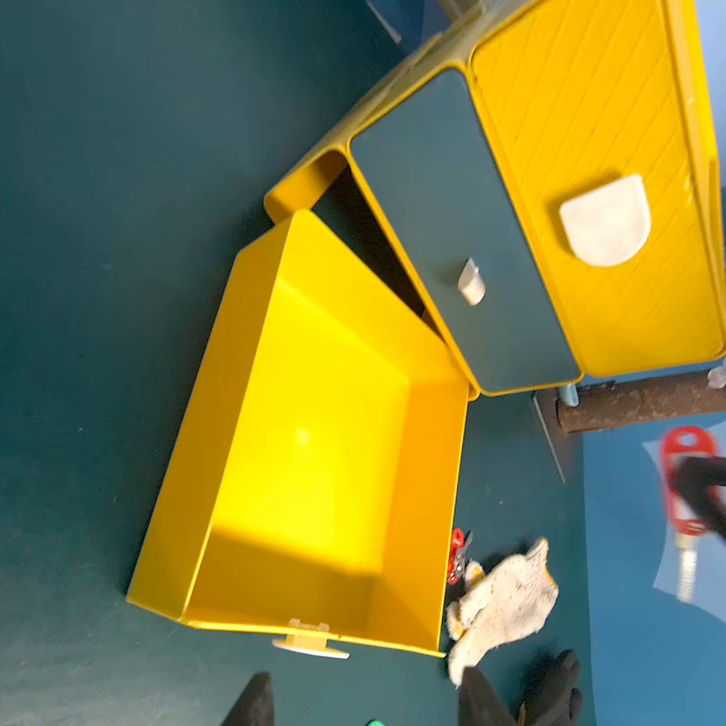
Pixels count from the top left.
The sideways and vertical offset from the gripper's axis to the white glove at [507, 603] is 14 cm to the right and 29 cm down.
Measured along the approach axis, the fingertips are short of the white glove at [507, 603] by 26 cm.
